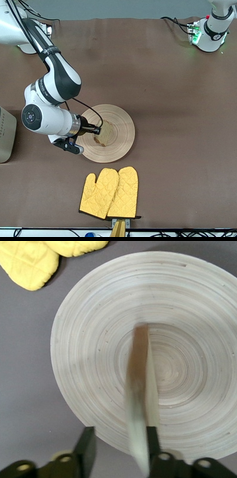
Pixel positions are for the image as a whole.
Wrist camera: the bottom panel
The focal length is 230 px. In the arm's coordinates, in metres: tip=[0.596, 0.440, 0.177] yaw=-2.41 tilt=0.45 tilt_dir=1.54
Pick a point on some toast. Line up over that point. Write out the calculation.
Toast: at (139, 390)
Spot straight below the gripper: (131, 416)
Error right in the picture: about 0.005 m
Error up in the picture: about 0.020 m
Picture right, in the arm's axes = (cos(yaw), sin(yaw)) = (cos(-2.41), sin(-2.41)) = (-0.744, -0.668)
Picture up, in the arm's axes = (-sin(yaw), cos(yaw)) = (0.668, -0.744)
Move = error right * picture right + error up * picture up = 0.005 * (-0.744, -0.668) + 0.020 * (0.668, -0.744) = (0.010, -0.018) m
Target = tip + move = (0.596, 0.440) + (0.010, -0.018) = (0.606, 0.422) m
Length of the move = sqrt(0.010^2 + (-0.018)^2) = 0.021 m
Lined up already (within 0.02 m)? 0.021 >= 0.02, so no
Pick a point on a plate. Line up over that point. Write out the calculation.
Plate: at (211, 360)
Spot straight below the gripper: (131, 416)
Error right in the picture: about 0.061 m
Error up in the picture: about -0.005 m, ignoring height (the point only appears above the landing spot because of the viewpoint)
Picture right, in the arm's axes = (cos(yaw), sin(yaw)) = (cos(-2.41), sin(-2.41)) = (-0.744, -0.668)
Picture up, in the arm's axes = (-sin(yaw), cos(yaw)) = (0.668, -0.744)
Move = error right * picture right + error up * picture up = 0.061 * (-0.744, -0.668) + (-0.005) * (0.668, -0.744) = (-0.049, -0.037) m
Target = tip + move = (0.596, 0.440) + (-0.049, -0.037) = (0.547, 0.403) m
Length of the move = sqrt((-0.049)^2 + (-0.037)^2) = 0.061 m
Lined up already (within 0.02 m)? 0.061 >= 0.02, so no
